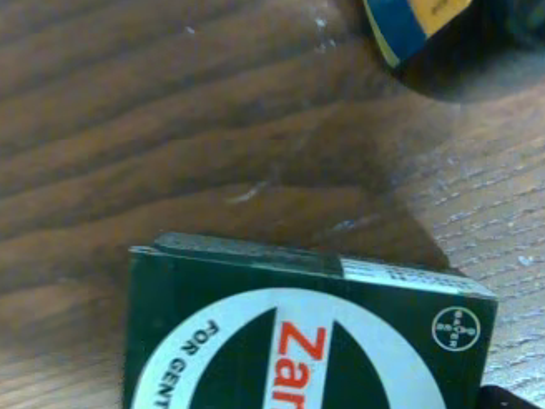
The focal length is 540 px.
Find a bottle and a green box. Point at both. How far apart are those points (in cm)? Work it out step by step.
Bottle: pixel (505, 7), depth ≈ 6.0 cm
Green box: pixel (306, 361), depth ≈ 9.2 cm
Gap across the image ≈ 5.0 cm
Depth gap = 9.2 − 6.0 = 3.2 cm
Total distance = √(gap across the image² + depth gap²) = √(5.0² + 3.2²) = 5.9 cm
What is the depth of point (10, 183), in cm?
12.7
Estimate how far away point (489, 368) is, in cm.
11.3
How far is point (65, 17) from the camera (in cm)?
12.1
